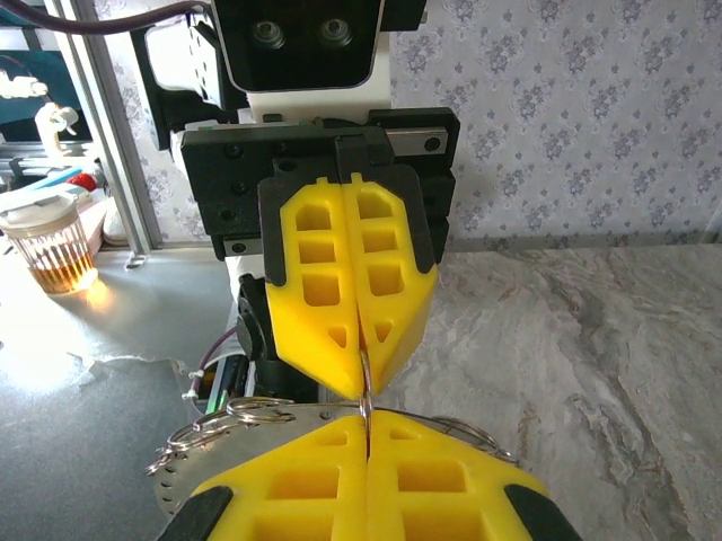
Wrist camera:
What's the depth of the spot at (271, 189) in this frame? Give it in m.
Around 0.138 m
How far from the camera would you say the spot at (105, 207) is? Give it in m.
Around 0.769 m
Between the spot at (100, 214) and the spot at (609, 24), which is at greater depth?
The spot at (100, 214)
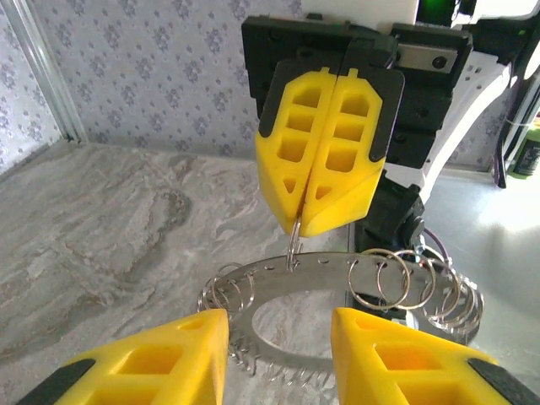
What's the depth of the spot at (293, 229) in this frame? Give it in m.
Around 0.122 m
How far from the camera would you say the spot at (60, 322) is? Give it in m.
Around 0.435 m
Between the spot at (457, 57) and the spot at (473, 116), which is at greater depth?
The spot at (473, 116)
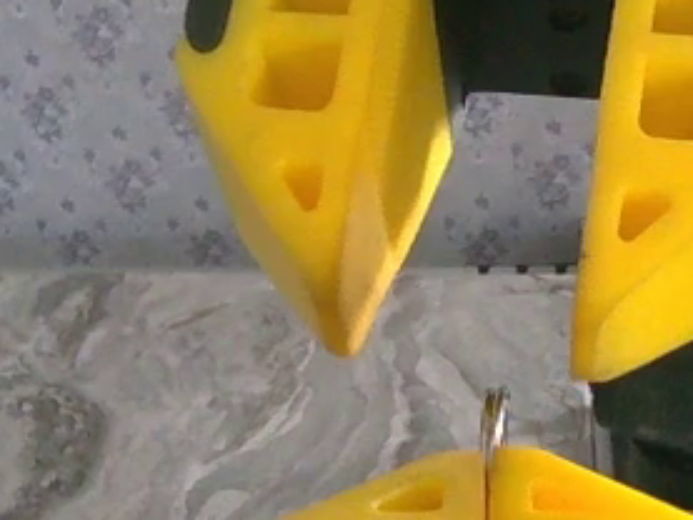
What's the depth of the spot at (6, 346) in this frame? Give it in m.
Around 0.711 m
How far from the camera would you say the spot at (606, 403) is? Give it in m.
Around 0.425 m
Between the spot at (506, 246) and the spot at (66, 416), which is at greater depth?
The spot at (506, 246)
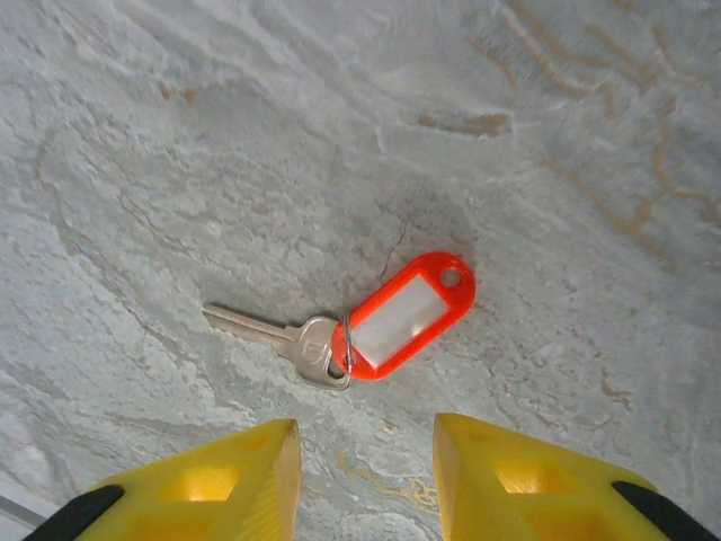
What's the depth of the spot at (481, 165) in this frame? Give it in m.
Around 0.118 m
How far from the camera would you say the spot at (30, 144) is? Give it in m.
Around 0.136 m
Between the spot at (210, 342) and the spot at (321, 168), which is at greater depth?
The spot at (210, 342)
